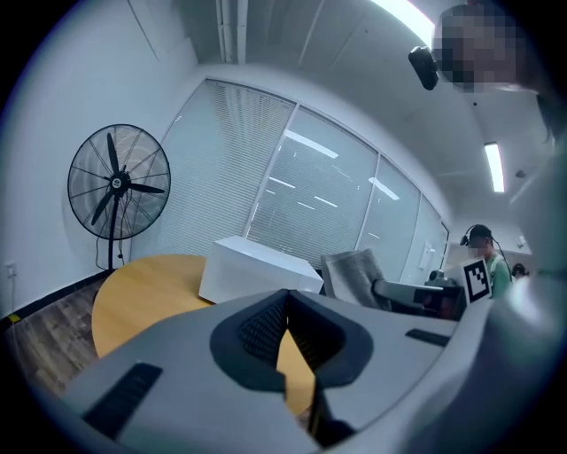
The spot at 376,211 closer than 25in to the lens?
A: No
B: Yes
A
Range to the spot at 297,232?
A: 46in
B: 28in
A
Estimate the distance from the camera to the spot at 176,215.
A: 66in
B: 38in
B
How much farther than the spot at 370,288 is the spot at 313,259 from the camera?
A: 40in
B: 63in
A
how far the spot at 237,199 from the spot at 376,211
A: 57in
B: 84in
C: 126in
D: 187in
A
